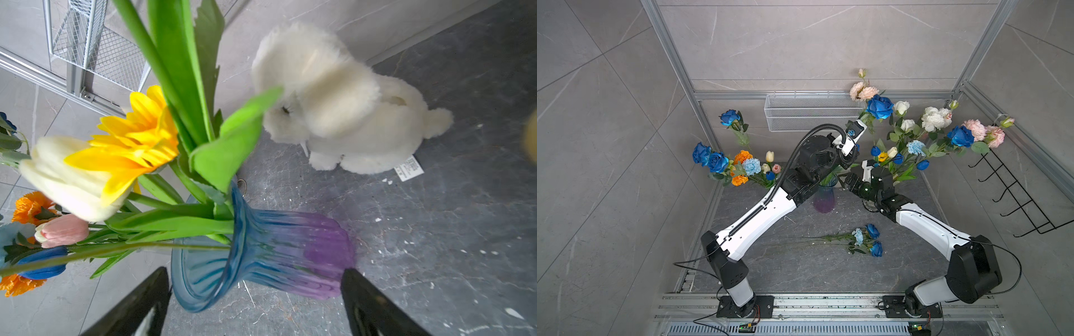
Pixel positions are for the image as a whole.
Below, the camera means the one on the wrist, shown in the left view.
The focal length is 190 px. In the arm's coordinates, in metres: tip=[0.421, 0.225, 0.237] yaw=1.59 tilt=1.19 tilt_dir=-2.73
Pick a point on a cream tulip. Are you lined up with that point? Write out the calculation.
Cream tulip: pixel (67, 180)
Where the gripper would land if lowered straight down: (384, 289)
Gap right in the picture ~ -0.032 m
Gap up in the picture ~ 0.029 m
Picture right, in the arm's axes = (cos(yaw), sin(yaw)) = (cos(1.59), sin(1.59)) = (-0.019, 1.000)
Picture up, in the arm's axes = (-sin(yaw), cos(yaw)) = (-1.000, -0.019)
Move = gap right * picture right + gap up * picture up = -0.032 * (-0.019, 1.000) + 0.029 * (-1.000, -0.019) = (-0.028, -0.033) m
New position = tip + move = (0.421, 0.225) + (-0.028, -0.033) = (0.393, 0.192) m
Distance to move = sqrt((-0.028)**2 + (-0.033)**2) = 0.043 m
Lined up (within 0.02 m)? 0.043 >= 0.02, so no
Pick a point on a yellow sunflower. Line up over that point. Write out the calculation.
Yellow sunflower: pixel (136, 139)
Where the gripper would land if lowered straight down: (384, 289)
Gap right in the picture ~ -0.018 m
Gap up in the picture ~ 0.050 m
Picture right, in the arm's axes = (cos(yaw), sin(yaw)) = (cos(1.59), sin(1.59)) = (-0.019, 1.000)
Picture up, in the arm's axes = (-sin(yaw), cos(yaw)) = (-1.000, -0.019)
Move = gap right * picture right + gap up * picture up = -0.018 * (-0.019, 1.000) + 0.050 * (-1.000, -0.019) = (-0.050, -0.019) m
New position = tip + move = (0.421, 0.225) + (-0.050, -0.019) = (0.371, 0.206) m
Distance to move = sqrt((-0.050)**2 + (-0.019)**2) = 0.053 m
Lined up already (within 0.02 m)? 0.053 >= 0.02, so no
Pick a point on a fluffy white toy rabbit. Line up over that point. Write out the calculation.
Fluffy white toy rabbit: pixel (334, 110)
Where the gripper would land if lowered straight down: (384, 289)
Gap right in the picture ~ 0.044 m (measured in the arm's xy plane; from this camera angle, the point appears left of the landing spot)
Gap up in the picture ~ 0.114 m
Picture right, in the arm's axes = (cos(yaw), sin(yaw)) = (cos(1.59), sin(1.59)) = (-0.019, 1.000)
Picture up, in the arm's axes = (-sin(yaw), cos(yaw)) = (-1.000, -0.019)
Move = gap right * picture right + gap up * picture up = 0.044 * (-0.019, 1.000) + 0.114 * (-1.000, -0.019) = (-0.115, 0.042) m
New position = tip + move = (0.421, 0.225) + (-0.115, 0.042) = (0.306, 0.267) m
Distance to move = sqrt((-0.115)**2 + 0.042**2) = 0.122 m
Lined up already (within 0.02 m)? 0.122 >= 0.02, so no
